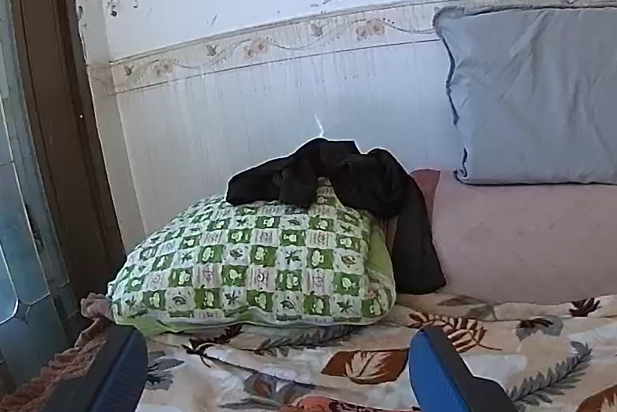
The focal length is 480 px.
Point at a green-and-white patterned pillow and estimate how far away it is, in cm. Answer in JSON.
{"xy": [224, 263], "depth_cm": 81.8}
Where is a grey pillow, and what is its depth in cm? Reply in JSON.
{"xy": [585, 92], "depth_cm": 78.9}
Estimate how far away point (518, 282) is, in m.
0.77
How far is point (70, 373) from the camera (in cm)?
78.4
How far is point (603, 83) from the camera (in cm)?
77.1
